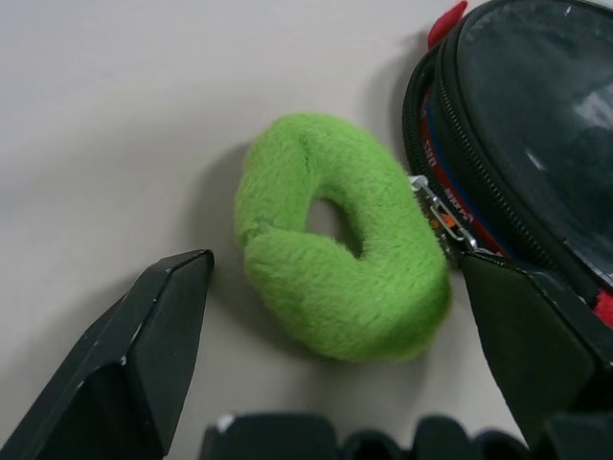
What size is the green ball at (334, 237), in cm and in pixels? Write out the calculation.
True size ≈ 7.3 cm
Endpoints: (284, 116), (386, 360)
Size in pixels = √((386 − 284)² + (360 − 116)²) = 264 px
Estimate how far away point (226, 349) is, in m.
0.095
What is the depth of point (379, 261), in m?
0.094
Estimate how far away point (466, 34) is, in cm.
14.2
